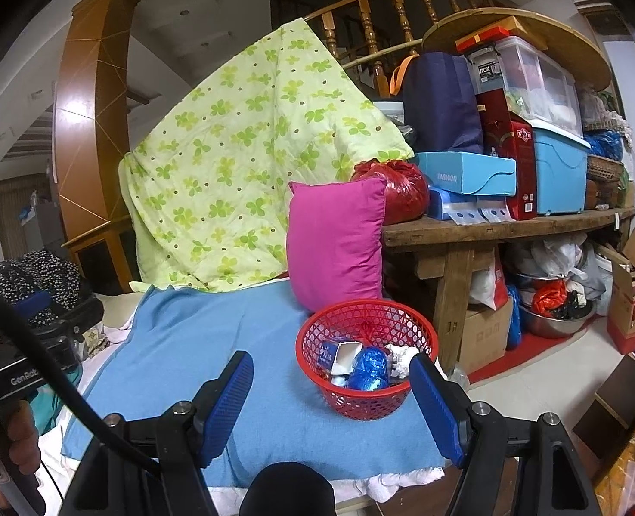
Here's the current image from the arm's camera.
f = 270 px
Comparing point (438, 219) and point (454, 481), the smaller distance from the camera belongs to point (454, 481).
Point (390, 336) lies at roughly 0.521 m from the camera.
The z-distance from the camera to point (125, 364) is 0.635 m.
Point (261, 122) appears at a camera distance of 1.201 m.
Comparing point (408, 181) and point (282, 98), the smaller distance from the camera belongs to point (408, 181).
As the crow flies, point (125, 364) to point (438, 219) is 1.048 m.
